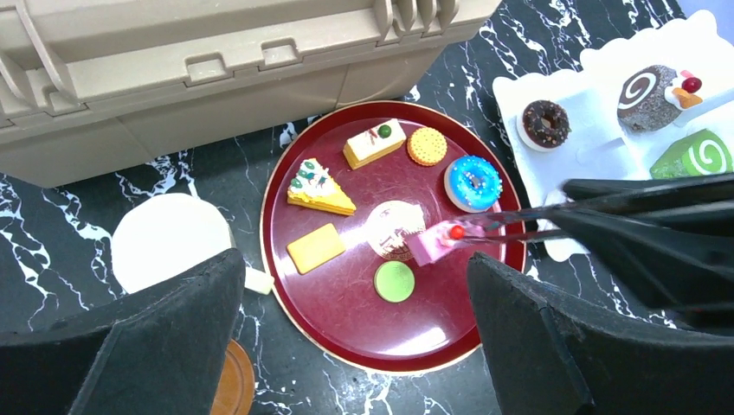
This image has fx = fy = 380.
Input: How far does the camera sit from the red tray located at <411, 336>? (Unit: millimetres) Answer in JSON.
Output: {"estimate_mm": 406}
Input: How long is the small cream-coloured cake located at <381, 140> in actual size? (Unit: millimetres) Answer in JSON.
Output: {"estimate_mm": 71}
Input: how wide the small cream-coloured cake located at <381, 140> is? (Unit: millimetres) Answer in JSON.
Output: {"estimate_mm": 34}
Input: What's the z-distance of the small cream-coloured cake located at <381, 140> from the camera? (Unit: millimetres) Answer in JSON.
Output: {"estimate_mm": 411}
